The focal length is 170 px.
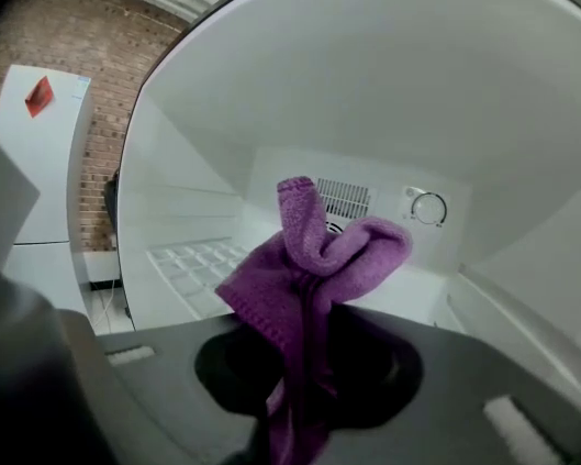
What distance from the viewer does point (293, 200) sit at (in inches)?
3.24

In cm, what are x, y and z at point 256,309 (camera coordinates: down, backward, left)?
(3.5, -7.1, 1.6)

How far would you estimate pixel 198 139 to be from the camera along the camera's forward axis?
20.0 centimetres

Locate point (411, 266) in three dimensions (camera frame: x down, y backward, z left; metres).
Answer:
(0.042, -0.161, -0.140)

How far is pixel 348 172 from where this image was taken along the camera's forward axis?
0.631ft

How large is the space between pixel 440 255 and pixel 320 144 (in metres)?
0.197

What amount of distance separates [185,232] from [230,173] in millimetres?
118

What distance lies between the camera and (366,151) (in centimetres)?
16.2

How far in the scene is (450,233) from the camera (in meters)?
0.134

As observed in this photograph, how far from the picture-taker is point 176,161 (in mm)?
188

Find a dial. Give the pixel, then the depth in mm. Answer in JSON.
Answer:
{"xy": [428, 209], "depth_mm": 146}

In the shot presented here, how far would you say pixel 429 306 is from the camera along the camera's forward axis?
15.0 centimetres

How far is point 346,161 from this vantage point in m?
0.191

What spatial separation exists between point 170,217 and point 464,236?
368 mm

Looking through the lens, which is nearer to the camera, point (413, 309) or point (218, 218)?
point (413, 309)

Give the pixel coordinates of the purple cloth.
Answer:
(312, 270)

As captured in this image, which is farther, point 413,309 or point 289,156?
point 289,156

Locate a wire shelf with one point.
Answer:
[191, 263]

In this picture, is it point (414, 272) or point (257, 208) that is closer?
point (414, 272)

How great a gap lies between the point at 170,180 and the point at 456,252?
36.0cm
